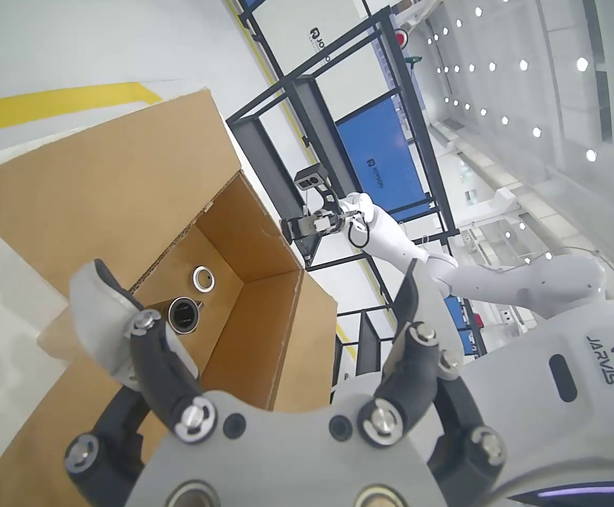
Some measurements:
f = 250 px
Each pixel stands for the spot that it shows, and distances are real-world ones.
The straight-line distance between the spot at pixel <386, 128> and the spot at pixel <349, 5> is 1.16 m.
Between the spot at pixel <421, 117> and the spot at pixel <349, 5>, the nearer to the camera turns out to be the spot at pixel <421, 117>.
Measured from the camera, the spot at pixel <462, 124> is 5.43 m away.
